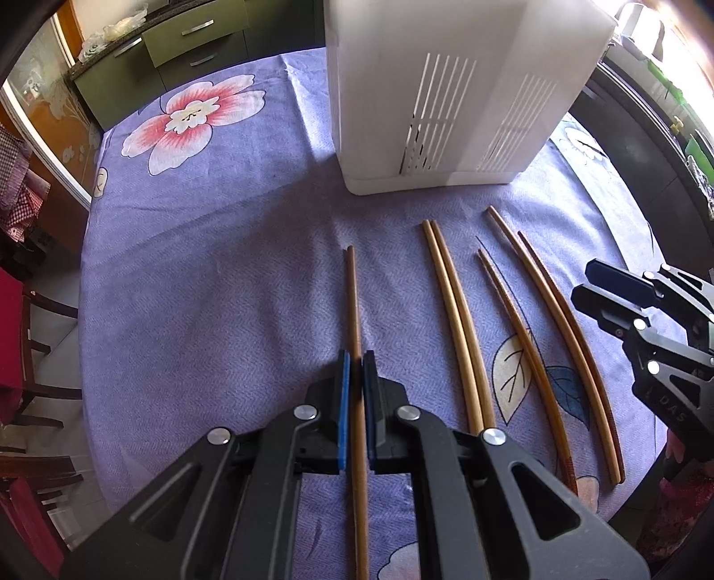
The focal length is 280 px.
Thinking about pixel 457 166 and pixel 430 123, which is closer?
pixel 430 123

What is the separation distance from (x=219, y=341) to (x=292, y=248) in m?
0.06

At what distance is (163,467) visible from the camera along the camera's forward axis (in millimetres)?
102

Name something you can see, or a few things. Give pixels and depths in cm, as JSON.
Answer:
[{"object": "single chopstick", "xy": [353, 295], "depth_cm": 13.8}, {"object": "white slotted utensil holder", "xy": [446, 89], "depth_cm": 9.0}, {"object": "purple flowered tablecloth", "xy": [201, 290], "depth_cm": 13.8}]

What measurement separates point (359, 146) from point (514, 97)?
0.09 metres

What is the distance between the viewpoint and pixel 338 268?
0.473 ft

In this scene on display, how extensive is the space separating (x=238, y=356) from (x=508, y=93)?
0.612ft

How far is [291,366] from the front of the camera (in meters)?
0.13

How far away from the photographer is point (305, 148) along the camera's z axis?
0.571 ft

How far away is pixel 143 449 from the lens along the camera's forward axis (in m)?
0.10

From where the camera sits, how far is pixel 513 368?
0.424 ft

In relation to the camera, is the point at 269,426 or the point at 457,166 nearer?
the point at 269,426

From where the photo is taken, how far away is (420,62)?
7.6 cm

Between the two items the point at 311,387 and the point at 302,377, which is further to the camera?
the point at 302,377

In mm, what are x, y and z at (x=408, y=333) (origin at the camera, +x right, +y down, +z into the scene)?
(27, 20, 134)

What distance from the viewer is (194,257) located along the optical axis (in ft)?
0.47

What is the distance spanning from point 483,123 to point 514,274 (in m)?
0.09

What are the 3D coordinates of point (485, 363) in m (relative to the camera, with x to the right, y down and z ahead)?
(0.069, 0.037, 0.130)
